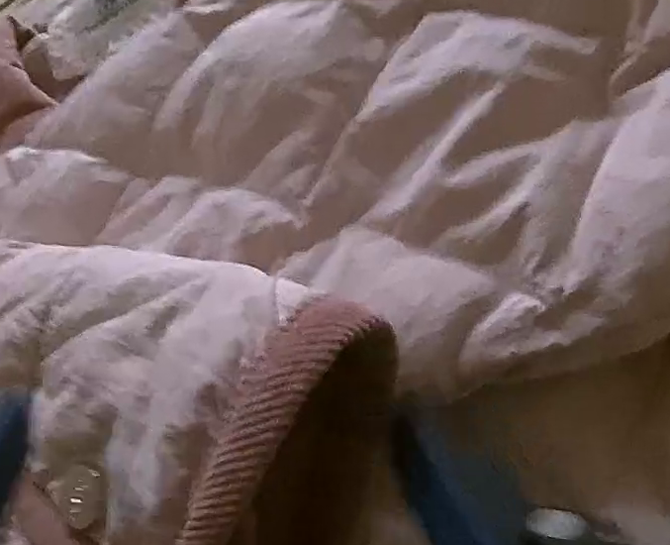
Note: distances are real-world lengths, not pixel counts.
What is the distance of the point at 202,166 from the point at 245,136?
0.02 meters

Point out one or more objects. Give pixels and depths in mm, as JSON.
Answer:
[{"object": "pink quilted jacket", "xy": [413, 111], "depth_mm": 165}, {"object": "neck label", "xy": [110, 6], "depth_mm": 318}, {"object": "snap button", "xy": [72, 487], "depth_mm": 124}]

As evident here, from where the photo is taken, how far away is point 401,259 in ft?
0.50

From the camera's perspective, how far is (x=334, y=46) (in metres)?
0.18

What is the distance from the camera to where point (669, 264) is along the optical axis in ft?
0.40

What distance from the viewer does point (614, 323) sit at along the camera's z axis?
125 mm

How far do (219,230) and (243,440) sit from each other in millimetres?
85

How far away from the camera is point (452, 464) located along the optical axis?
0.09m

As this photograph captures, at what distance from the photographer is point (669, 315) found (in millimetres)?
124

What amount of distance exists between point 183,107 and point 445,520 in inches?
6.41

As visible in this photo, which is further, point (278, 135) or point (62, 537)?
point (278, 135)

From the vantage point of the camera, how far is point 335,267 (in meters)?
0.16

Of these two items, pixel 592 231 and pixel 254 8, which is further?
pixel 254 8

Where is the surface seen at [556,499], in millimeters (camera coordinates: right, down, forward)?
(54, 53, 130)

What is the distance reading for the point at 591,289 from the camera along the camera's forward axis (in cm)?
12.6

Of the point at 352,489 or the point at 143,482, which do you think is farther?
the point at 352,489

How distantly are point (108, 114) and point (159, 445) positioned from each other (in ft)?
0.49

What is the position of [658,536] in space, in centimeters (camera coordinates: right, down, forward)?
(7.6, 5.8, 11.4)
